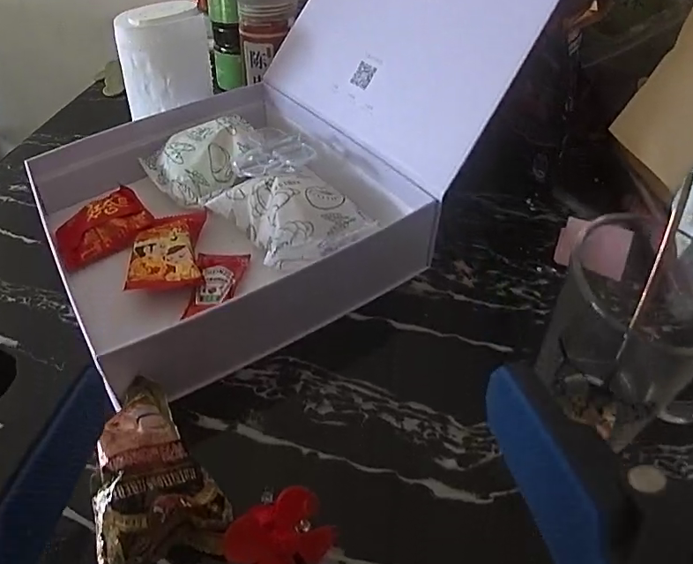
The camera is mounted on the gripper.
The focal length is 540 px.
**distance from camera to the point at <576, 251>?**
Approximately 22.4 cm

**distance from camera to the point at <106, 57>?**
Approximately 70.6 cm

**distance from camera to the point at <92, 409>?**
Approximately 9.9 cm

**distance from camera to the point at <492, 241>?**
Approximately 39.5 cm

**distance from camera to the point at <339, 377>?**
Approximately 30.9 cm

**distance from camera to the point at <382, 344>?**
Approximately 32.7 cm

